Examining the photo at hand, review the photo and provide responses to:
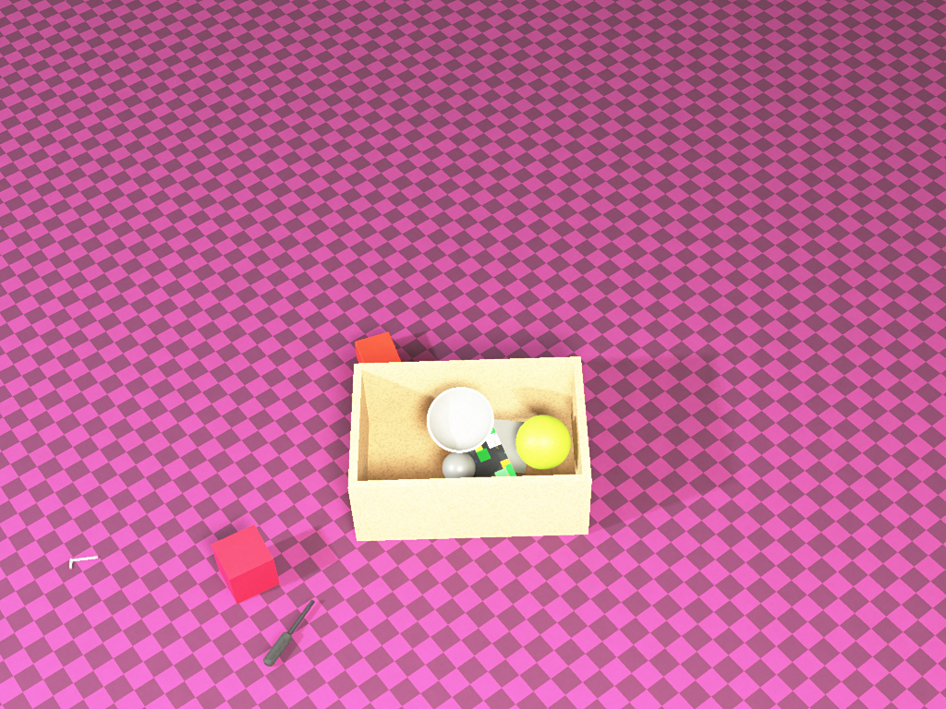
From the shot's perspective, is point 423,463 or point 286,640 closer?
point 286,640

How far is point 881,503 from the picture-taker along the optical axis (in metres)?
1.828

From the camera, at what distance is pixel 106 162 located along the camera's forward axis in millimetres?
2300

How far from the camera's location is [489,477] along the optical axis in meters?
1.725

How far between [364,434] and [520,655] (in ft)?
1.193

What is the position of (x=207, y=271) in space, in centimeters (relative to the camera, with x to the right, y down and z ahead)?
(-40.5, -12.6, 213.2)

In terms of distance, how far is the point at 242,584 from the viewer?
1.733m

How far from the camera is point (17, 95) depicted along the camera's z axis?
2417mm

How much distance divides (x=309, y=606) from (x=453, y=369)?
1.178 ft

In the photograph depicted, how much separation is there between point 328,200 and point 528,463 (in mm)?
653

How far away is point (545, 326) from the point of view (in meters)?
2.042

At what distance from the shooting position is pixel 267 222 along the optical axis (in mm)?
2199

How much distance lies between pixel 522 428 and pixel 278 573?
362 mm

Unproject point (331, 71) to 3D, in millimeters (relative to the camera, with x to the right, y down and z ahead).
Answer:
(-247, -494, 2436)

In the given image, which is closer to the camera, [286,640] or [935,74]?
[286,640]

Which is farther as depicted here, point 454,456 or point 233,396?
point 233,396

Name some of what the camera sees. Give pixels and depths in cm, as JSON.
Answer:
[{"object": "bowl", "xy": [460, 419], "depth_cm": 181.8}, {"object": "screwdriver", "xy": [285, 639], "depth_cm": 170.7}]

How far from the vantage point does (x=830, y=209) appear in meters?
2.183
